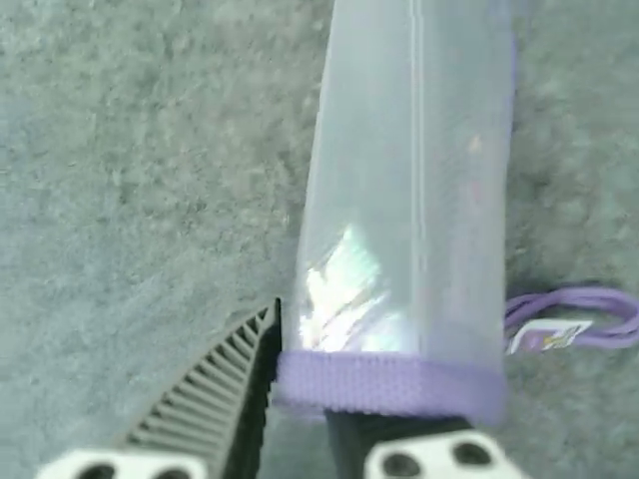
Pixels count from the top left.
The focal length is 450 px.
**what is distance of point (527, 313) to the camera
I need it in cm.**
About 23.7 cm.

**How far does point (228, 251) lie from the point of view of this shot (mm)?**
Looks like 226 mm.

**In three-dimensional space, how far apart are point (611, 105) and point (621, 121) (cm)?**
Straight line: 1.0 cm.

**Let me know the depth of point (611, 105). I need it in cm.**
It's 23.6 cm away.

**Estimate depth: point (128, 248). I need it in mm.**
It's roughly 222 mm from the lens.

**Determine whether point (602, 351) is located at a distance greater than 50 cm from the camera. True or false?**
False

